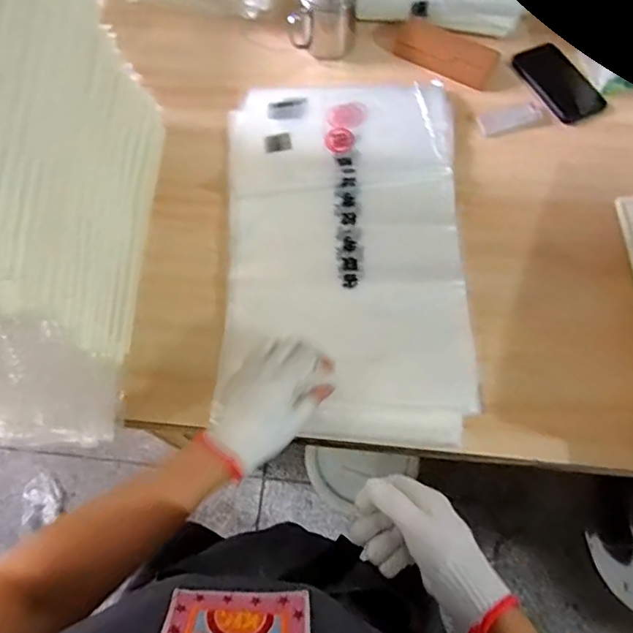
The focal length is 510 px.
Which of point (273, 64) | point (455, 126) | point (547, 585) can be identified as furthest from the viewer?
point (547, 585)

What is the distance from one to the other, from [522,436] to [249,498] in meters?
0.918

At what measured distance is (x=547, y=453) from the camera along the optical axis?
575mm

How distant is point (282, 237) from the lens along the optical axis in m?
0.665

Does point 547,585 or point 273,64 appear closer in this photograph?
point 273,64

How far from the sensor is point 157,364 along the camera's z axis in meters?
0.622

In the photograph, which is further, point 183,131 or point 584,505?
point 584,505

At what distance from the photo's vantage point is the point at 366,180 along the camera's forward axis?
0.694 m

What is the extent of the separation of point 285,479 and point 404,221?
90.3 centimetres

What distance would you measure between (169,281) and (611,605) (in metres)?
1.288

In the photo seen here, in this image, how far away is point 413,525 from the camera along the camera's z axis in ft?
1.400

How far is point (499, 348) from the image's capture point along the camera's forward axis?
62.1 cm

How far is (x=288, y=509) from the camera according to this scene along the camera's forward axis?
4.331 feet

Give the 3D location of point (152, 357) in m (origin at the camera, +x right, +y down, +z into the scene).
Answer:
(-0.200, 0.049, 0.624)

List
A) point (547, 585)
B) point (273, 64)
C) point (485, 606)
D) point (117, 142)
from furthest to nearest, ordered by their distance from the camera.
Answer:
point (547, 585), point (273, 64), point (117, 142), point (485, 606)

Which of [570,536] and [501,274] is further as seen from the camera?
[570,536]

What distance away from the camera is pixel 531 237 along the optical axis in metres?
0.664

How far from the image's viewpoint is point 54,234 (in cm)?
43.3

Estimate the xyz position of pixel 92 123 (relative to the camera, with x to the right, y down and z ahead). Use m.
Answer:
(-0.229, -0.198, 0.524)

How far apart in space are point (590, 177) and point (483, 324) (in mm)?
264

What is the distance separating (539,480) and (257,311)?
1000 mm

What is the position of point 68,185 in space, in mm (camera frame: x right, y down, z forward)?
(-225, -119, 465)

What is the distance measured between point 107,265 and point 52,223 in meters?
0.128
